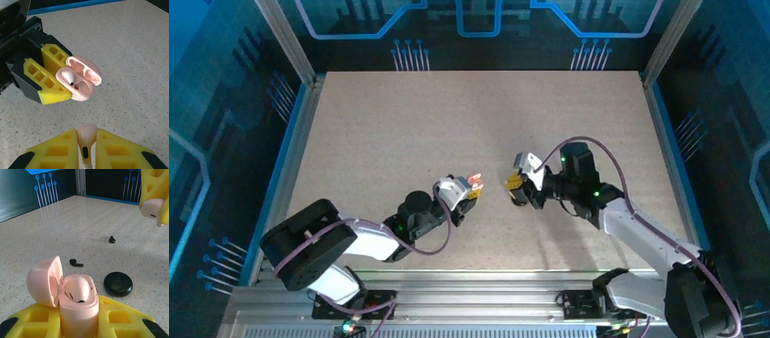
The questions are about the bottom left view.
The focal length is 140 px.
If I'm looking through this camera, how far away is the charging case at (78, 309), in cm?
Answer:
6 centimeters.
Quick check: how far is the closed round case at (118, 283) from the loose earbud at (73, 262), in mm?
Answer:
109 millimeters.
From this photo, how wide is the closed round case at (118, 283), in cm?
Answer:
5 centimeters.
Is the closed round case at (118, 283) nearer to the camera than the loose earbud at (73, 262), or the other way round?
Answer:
The closed round case.
